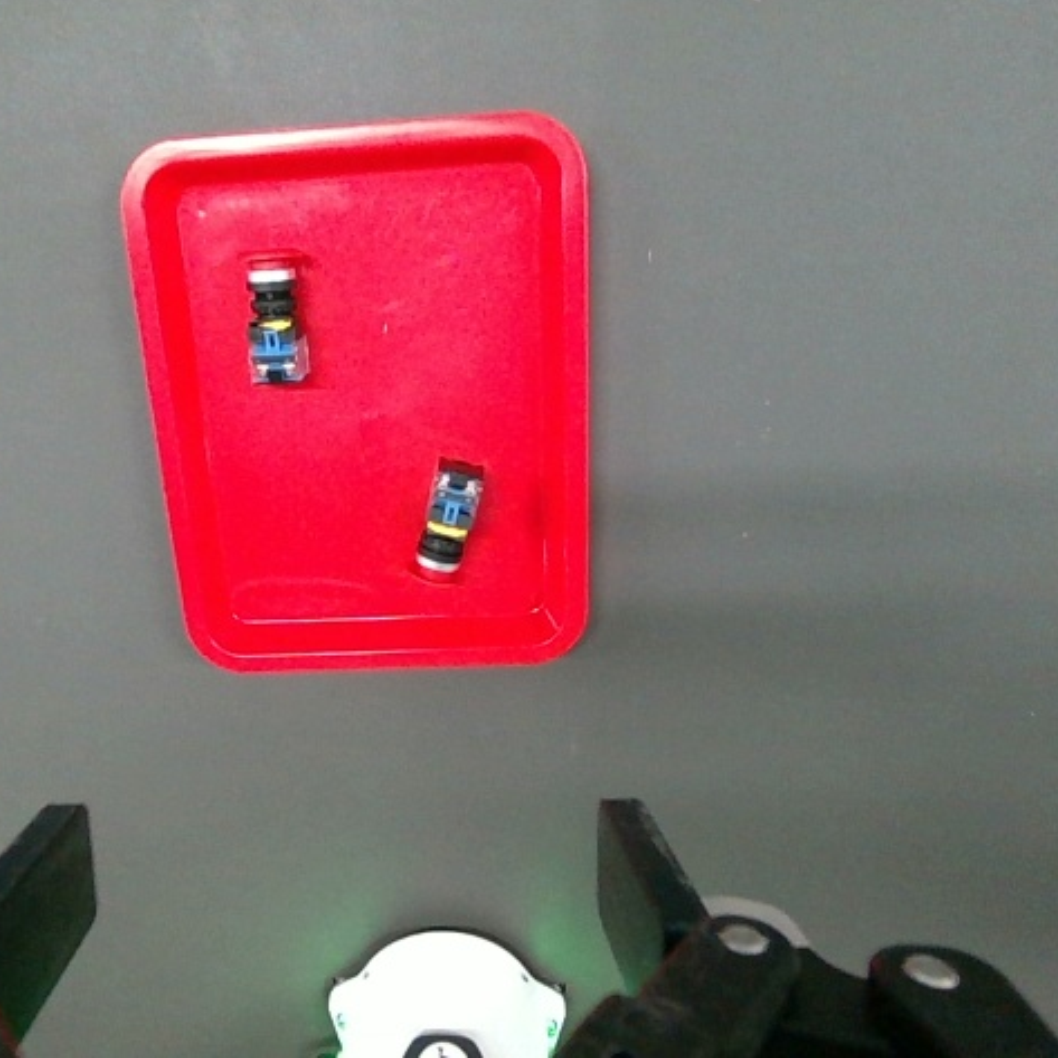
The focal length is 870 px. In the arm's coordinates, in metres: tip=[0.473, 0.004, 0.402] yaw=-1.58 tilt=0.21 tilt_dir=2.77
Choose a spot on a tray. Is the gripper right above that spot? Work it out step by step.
Tray: at (432, 235)
Where the gripper would land: (434, 447)
Gap right in the picture ≈ 0.000 m
Gap up in the picture ≈ 0.128 m
Picture right, in the arm's axes = (cos(yaw), sin(yaw)) = (cos(-1.58), sin(-1.58)) = (-0.009, -1.000)
Picture up, in the arm's axes = (-sin(yaw), cos(yaw)) = (1.000, -0.009)
Move = gap right × picture right + gap up × picture up = 0.000 × (-0.009, -1.000) + 0.128 × (1.000, -0.009) = (0.128, -0.001) m
New position = tip + move = (0.473, 0.004) + (0.128, -0.001) = (0.601, 0.003) m
Length of the move = √(0.128² + (-0.001)²) = 0.128 m
Lined up (within 0.02 m)? 0.128 ≥ 0.02, so no
